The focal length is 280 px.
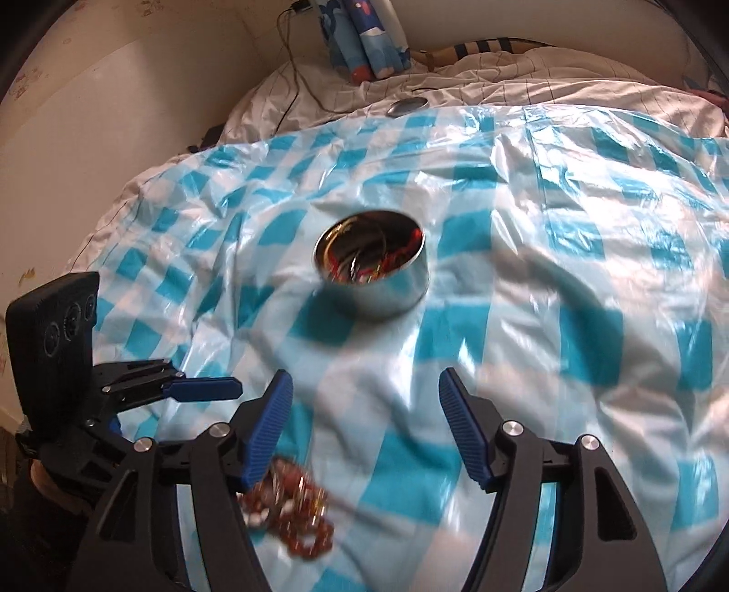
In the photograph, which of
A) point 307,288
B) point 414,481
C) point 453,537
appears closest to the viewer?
point 453,537

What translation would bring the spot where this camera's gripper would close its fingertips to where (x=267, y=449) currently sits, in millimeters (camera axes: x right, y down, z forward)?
(-34, 12, -48)

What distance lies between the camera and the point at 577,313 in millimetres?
162

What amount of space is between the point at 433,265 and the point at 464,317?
0.074 meters

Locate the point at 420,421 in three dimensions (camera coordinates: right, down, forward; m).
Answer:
(0.035, 0.076, 0.171)

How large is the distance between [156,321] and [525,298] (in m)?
0.470

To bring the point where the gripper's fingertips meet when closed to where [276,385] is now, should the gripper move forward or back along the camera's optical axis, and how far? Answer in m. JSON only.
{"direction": "back", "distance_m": 0.026}

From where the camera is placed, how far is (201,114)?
2.189 ft

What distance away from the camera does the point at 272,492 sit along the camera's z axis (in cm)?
15.6

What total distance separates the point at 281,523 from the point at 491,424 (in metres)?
0.167

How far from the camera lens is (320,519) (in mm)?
146

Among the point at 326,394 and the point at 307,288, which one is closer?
the point at 326,394

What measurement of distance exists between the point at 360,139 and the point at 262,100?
0.405 m

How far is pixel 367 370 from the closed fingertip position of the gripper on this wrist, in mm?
74

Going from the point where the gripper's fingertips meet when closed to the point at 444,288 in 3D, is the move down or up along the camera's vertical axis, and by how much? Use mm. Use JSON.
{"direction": "up", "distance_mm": 51}

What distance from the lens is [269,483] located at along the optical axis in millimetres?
160

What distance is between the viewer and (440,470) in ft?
0.489

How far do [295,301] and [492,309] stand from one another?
7.15 inches

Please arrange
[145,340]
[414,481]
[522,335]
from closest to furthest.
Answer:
1. [414,481]
2. [522,335]
3. [145,340]

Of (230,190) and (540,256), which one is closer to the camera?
(540,256)

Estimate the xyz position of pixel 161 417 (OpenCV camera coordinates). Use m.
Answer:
(-0.211, 0.115, 0.214)

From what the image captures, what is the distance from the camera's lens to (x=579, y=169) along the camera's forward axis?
243mm

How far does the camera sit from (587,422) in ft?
0.423

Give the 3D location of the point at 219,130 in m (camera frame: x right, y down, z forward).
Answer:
(-0.476, -0.569, 0.689)

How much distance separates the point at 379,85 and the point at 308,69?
239 mm

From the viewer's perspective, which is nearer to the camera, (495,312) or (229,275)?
(495,312)
